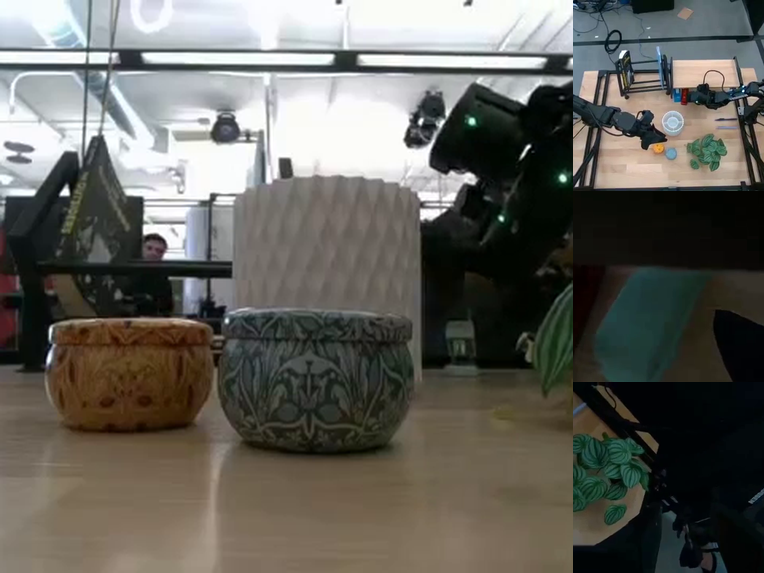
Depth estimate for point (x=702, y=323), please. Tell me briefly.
Somewhere near 6.3 in.
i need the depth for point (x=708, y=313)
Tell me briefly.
Point (x=708, y=313) sits about 6.5 in away.
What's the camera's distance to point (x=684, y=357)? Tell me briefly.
The depth is 6.0 in.
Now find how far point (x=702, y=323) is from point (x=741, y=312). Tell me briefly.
I'd say 1.0 in.
